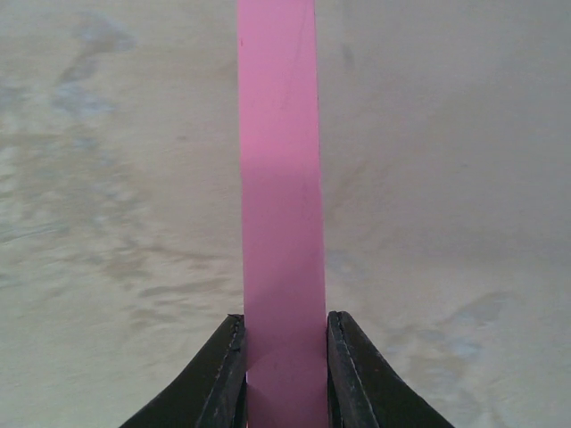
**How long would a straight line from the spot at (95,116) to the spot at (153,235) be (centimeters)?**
6.9 centimeters

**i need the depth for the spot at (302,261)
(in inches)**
3.4 inches

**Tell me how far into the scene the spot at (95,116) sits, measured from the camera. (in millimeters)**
178 millimeters

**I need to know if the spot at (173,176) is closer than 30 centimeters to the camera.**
yes

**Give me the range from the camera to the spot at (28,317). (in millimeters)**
164 millimeters

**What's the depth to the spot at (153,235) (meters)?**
0.171 meters

